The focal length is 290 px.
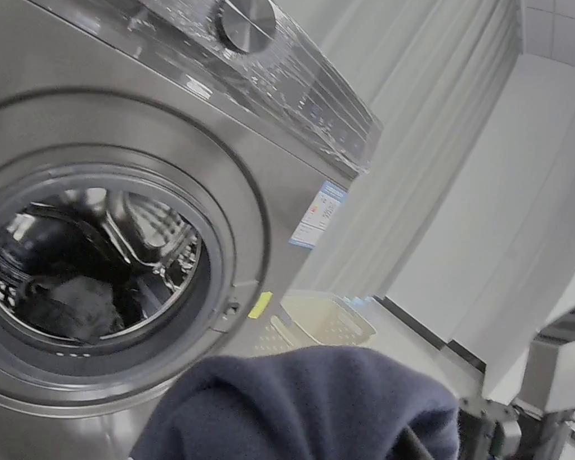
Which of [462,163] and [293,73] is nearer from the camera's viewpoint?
[293,73]

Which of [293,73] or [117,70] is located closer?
[117,70]

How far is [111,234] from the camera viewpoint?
1.839ft

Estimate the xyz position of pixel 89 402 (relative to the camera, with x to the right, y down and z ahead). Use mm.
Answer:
(-303, 259, 360)

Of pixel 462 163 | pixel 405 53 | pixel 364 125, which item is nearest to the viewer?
pixel 364 125

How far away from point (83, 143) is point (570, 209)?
2848 millimetres

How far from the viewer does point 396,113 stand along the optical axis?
1.325m

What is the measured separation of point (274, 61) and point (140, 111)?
5.47 inches

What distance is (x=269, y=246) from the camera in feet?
1.385

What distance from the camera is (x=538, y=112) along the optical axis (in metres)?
1.860

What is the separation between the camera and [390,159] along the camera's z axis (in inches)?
59.12

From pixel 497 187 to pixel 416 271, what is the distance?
3.407 feet

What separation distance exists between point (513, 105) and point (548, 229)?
1182 millimetres

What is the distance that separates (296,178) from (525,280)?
2.472 meters

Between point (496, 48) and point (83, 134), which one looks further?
point (496, 48)

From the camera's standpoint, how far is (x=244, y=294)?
453mm

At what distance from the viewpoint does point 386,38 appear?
1.024 metres

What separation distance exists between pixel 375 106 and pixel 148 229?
1.084m

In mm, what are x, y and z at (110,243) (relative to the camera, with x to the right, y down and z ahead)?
(-373, 33, 570)

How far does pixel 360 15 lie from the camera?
0.891m

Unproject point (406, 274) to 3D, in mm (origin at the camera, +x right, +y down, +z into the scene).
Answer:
(1059, 414, 2453)

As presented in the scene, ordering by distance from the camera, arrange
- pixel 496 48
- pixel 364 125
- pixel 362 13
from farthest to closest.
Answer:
pixel 496 48 > pixel 362 13 > pixel 364 125

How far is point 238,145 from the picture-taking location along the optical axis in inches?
12.06
